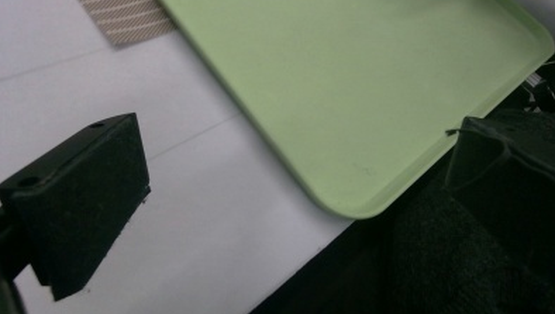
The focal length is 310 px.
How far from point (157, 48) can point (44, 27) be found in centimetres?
7.4

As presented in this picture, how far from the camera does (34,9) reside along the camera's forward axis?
212 mm

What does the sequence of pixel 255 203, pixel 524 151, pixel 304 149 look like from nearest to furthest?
pixel 524 151 < pixel 255 203 < pixel 304 149

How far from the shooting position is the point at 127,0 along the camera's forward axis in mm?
236

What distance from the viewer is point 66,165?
0.062 m

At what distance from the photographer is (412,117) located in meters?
0.256

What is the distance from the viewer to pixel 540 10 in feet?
1.312

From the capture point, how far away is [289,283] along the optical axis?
7.44 inches

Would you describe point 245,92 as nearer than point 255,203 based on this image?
No

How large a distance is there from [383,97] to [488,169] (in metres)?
0.196

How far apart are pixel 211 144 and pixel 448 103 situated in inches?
8.49

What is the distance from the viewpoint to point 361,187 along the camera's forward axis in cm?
21.4

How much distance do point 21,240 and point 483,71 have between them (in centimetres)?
37.7

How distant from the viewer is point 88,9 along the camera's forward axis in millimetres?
223

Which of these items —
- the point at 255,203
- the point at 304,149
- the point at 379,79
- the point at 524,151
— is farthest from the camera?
the point at 379,79

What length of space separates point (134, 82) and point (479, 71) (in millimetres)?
322

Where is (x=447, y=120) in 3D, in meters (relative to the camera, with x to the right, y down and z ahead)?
(0.148, -0.032, 0.266)

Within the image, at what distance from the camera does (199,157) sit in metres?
0.197

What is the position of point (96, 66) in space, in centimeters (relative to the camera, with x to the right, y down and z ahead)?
(-12.3, -6.1, 20.6)

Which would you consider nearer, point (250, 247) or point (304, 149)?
point (250, 247)

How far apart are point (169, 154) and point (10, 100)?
9.8cm

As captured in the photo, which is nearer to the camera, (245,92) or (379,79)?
(245,92)

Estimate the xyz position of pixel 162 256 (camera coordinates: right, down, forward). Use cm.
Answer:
(-6.2, 5.4, 16.5)
